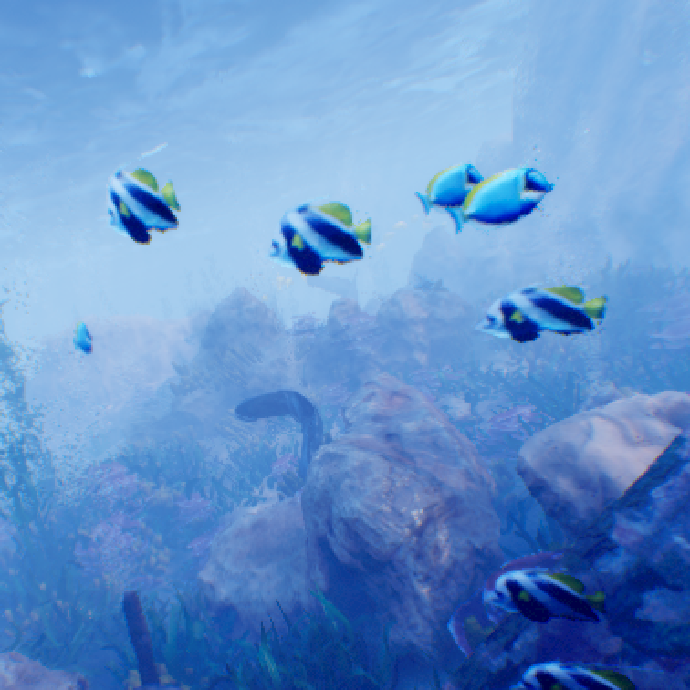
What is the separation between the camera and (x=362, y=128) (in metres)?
40.7

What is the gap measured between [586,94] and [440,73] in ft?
32.7

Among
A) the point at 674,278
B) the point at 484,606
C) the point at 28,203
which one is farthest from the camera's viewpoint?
the point at 28,203

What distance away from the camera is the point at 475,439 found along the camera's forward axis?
42.2 ft

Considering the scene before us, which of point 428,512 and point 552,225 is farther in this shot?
point 552,225

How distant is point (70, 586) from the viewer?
9.57m

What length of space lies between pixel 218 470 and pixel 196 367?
379cm

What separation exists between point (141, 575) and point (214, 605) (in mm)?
3235

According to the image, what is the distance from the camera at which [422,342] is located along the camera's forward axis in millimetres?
16562

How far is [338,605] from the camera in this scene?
763 cm

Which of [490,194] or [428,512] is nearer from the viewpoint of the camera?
[490,194]

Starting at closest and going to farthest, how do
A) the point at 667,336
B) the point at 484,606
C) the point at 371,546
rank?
the point at 484,606, the point at 371,546, the point at 667,336

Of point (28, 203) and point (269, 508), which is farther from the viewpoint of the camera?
point (28, 203)

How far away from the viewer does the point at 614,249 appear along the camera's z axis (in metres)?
25.3

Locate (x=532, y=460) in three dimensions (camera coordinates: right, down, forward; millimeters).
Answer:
(2151, 1402, 6985)

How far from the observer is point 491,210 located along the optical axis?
3.63 meters

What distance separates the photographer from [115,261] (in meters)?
68.6

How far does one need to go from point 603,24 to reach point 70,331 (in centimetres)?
2398

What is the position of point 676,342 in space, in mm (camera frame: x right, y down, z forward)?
(7451, 74, 14336)

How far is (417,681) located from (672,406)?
457 centimetres

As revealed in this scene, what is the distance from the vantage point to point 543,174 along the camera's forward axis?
29061 mm

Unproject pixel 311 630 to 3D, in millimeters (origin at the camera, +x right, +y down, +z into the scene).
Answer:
(-434, 3623, 6972)

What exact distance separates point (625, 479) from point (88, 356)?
76.1ft
